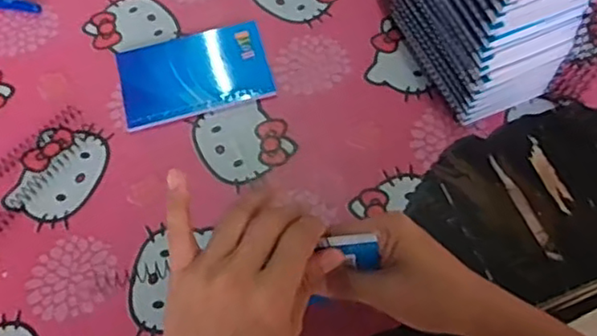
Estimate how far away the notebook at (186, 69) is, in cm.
56.9
